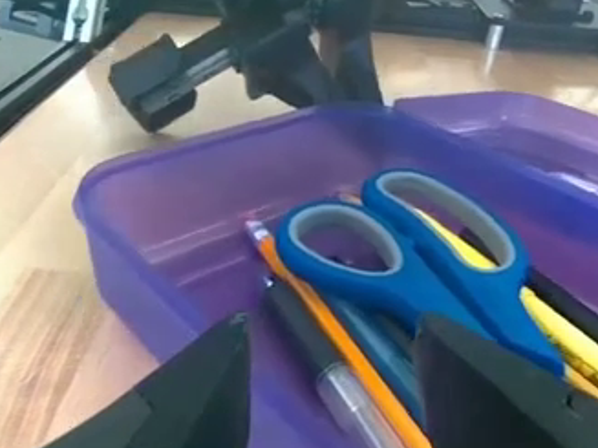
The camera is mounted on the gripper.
Q: Could you work out the distance between the spot at (567, 85) and the spot at (472, 233) (centimeters)? Answer in JSON.
A: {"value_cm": 26.2}
Q: how far the spot at (94, 342) from the spot at (13, 202)
I need it in centimeters. Answer in JSON.
A: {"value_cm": 9.5}
Q: If you measured from the camera, would the spot at (339, 399) or the spot at (472, 233) be closer? Answer in JSON.
A: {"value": "spot at (339, 399)"}
